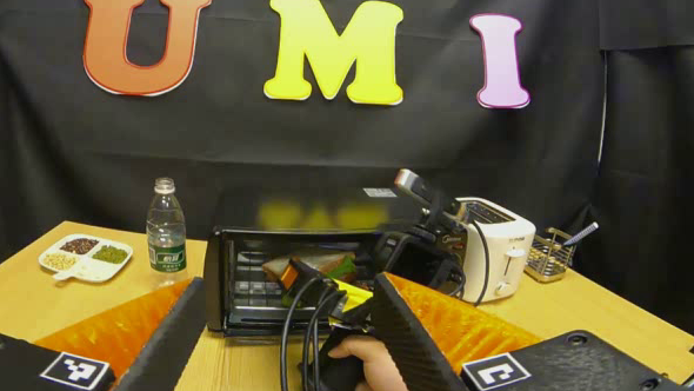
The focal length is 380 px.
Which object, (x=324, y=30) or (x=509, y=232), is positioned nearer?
(x=509, y=232)

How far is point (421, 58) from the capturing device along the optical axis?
2.832 feet

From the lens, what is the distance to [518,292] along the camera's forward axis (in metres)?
0.62

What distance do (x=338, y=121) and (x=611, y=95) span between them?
2.763ft

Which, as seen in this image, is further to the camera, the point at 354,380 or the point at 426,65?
the point at 426,65

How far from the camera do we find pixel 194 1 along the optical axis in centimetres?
68.8

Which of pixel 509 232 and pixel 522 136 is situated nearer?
pixel 509 232

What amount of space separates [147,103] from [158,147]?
11.9 cm

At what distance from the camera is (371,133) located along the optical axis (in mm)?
883

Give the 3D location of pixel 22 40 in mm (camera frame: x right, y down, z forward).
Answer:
(-766, -373, 568)

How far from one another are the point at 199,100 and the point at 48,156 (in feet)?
1.40

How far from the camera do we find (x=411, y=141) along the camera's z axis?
0.91 metres

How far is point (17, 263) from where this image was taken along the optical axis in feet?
1.53

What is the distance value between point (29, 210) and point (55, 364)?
990 mm

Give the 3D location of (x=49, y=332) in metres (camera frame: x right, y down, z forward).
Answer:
(-0.379, 0.244, 0.362)

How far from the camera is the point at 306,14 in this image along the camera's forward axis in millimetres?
767

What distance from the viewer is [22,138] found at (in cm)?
65.4
